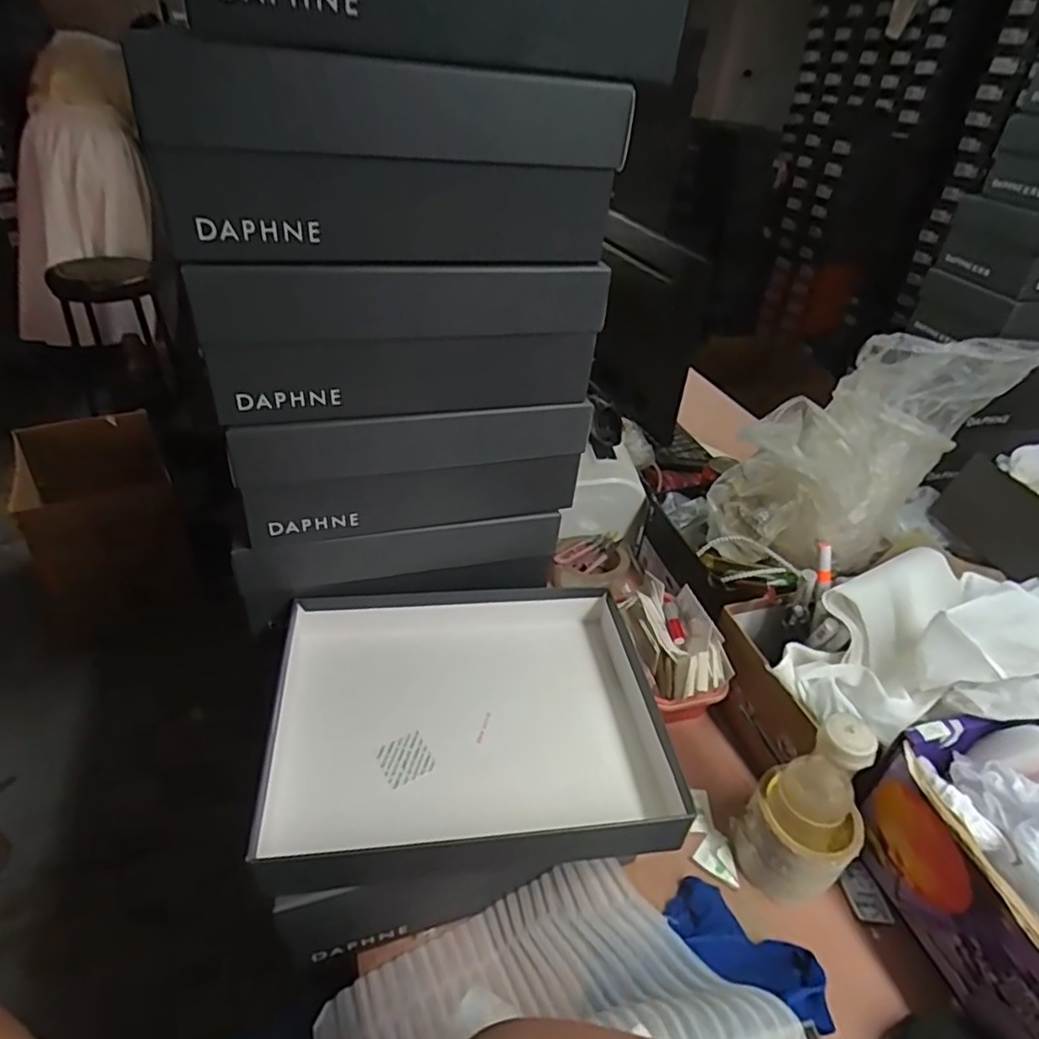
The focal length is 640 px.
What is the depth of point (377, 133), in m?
0.41
